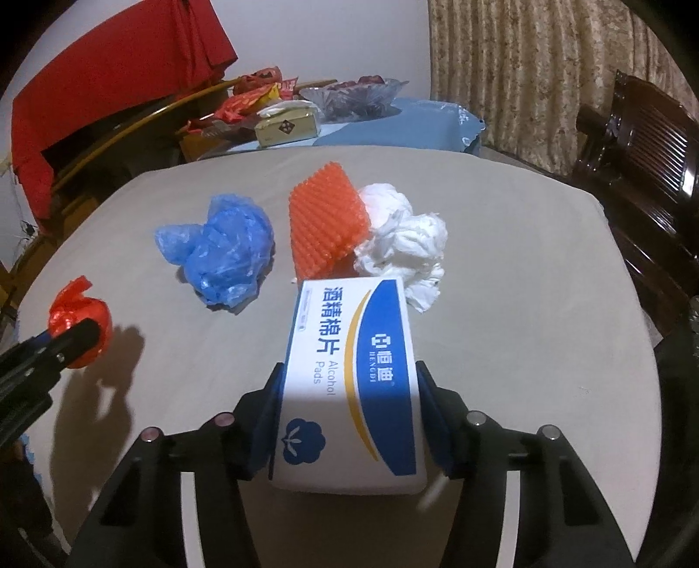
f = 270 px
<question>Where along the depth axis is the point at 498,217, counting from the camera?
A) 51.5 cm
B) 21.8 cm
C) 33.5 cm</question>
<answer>B</answer>
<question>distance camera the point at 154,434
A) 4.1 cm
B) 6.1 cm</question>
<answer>B</answer>
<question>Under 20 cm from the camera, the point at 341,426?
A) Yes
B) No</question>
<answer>A</answer>
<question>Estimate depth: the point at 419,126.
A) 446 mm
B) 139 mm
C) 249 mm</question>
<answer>A</answer>
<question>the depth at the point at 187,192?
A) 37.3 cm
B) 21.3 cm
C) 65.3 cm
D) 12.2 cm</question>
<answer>A</answer>
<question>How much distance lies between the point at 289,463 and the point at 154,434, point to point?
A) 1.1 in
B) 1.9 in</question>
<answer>B</answer>
